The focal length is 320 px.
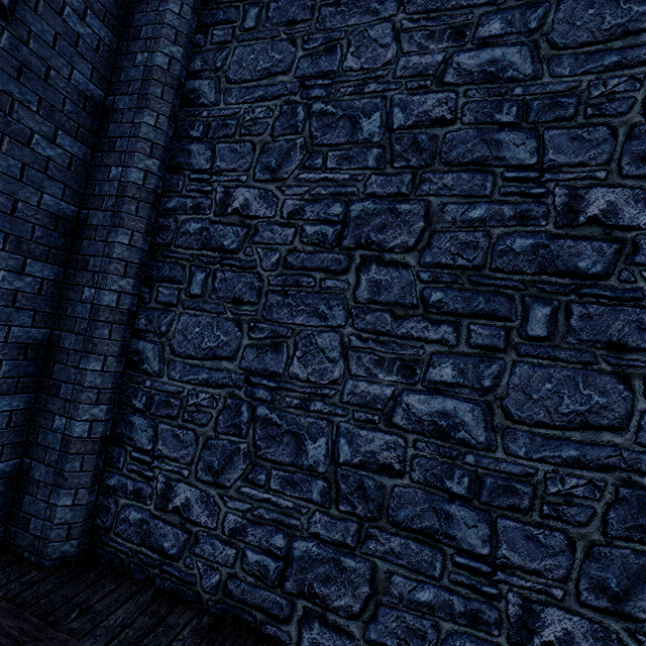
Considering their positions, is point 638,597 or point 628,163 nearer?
point 638,597

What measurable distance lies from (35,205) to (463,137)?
456 cm

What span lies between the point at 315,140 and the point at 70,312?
11.4 feet

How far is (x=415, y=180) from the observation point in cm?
324

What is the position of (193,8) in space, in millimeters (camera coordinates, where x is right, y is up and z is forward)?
(-1674, 4057, 4168)

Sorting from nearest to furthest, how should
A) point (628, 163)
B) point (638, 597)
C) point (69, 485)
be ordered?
1. point (638, 597)
2. point (628, 163)
3. point (69, 485)

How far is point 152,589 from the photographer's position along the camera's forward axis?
342cm

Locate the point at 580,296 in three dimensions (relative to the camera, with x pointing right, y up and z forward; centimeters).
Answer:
(219, 23, 274)

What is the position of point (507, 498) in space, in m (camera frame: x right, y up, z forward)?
(1.54, -1.47, 2.71)

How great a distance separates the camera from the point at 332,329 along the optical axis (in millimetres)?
3289

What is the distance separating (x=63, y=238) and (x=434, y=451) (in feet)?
15.5

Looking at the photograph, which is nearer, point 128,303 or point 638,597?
point 638,597

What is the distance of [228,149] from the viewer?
12.8 feet

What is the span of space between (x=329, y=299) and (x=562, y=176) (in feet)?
7.80

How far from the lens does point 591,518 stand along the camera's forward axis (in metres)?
2.54

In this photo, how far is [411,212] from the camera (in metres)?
3.21

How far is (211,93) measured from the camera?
13.4 feet

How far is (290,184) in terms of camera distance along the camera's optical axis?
362 cm

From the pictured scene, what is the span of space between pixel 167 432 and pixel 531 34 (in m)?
5.54

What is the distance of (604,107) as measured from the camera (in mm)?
2863

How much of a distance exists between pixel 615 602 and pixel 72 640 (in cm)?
438

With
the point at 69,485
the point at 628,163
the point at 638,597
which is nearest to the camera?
the point at 638,597
